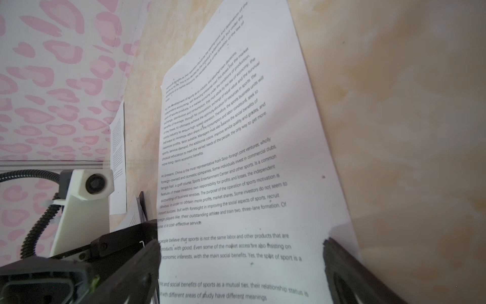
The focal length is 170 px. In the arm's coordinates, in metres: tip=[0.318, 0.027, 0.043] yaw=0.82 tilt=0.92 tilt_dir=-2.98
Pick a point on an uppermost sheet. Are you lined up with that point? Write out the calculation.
Uppermost sheet: pixel (252, 204)
Spot straight below the gripper: (274, 231)
Gap right in the picture ≈ -0.020 m
Gap up in the picture ≈ 0.014 m
Picture right, in the arm's axes = (cos(yaw), sin(yaw)) = (cos(0.82), sin(0.82)) = (0.682, 0.731)
Picture up, in the arm's axes = (-sin(yaw), cos(yaw)) = (-0.731, 0.682)
Move = gap right × picture right + gap up × picture up = -0.020 × (0.682, 0.731) + 0.014 × (-0.731, 0.682) = (-0.024, -0.005) m
Target = tip + move = (0.318, 0.027) + (-0.024, -0.005) = (0.294, 0.022) m
Length of the move = √((-0.024)² + (-0.005)²) = 0.025 m
Lined up (within 0.02 m)? 0.025 ≥ 0.02, so no
